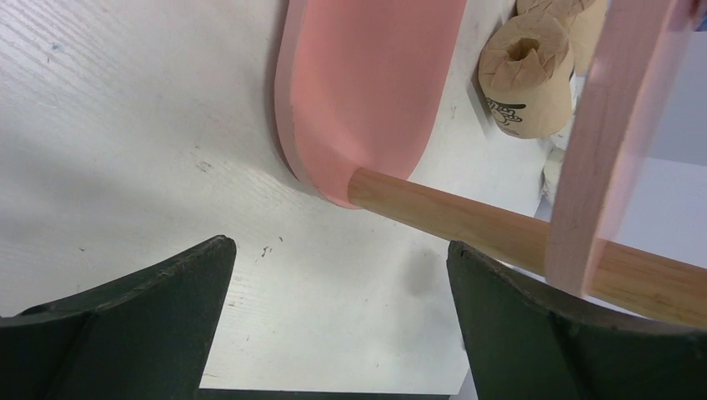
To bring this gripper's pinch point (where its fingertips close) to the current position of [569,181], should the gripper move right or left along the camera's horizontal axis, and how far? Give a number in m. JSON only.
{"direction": "right", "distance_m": 0.079}

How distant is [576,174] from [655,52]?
0.132 feet

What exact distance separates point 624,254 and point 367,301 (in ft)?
0.899

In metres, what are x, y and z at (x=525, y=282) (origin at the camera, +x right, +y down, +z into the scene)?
(0.047, 0.021, 0.096)

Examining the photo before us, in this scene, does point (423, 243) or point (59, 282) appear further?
point (423, 243)

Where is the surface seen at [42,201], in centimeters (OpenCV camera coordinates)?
(-14.0, -0.2, 16.2)

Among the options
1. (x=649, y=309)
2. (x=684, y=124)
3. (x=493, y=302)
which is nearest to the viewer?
(x=493, y=302)

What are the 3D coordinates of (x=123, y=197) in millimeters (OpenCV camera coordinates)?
(-119, -3, 187)

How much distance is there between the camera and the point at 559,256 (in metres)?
0.139

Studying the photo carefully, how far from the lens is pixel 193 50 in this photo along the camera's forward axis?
0.628 feet

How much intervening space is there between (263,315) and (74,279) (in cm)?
13.7

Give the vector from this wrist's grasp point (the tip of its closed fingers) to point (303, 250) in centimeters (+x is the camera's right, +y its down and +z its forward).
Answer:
(-3.5, 2.1, 15.3)

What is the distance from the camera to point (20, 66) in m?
0.145

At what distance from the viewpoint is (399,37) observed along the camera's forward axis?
0.275 m

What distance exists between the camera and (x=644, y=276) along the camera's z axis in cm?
15.9

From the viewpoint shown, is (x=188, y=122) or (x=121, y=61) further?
(x=188, y=122)

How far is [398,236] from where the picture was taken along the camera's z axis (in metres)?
0.414

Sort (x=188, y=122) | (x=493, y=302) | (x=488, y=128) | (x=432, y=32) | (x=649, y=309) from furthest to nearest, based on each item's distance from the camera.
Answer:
1. (x=488, y=128)
2. (x=432, y=32)
3. (x=188, y=122)
4. (x=649, y=309)
5. (x=493, y=302)

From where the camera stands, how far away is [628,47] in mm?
106

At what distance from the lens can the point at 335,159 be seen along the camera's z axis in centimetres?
25.8

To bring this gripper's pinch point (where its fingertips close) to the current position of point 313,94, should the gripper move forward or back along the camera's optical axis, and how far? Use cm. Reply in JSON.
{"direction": "forward", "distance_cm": 7.8}

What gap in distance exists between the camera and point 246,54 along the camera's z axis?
0.705 feet

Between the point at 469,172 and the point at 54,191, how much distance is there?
470 millimetres

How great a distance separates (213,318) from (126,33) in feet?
0.456

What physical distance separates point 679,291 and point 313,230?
23.0 cm

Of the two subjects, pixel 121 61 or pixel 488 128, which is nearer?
pixel 121 61

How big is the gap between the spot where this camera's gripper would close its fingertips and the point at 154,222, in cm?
11.9
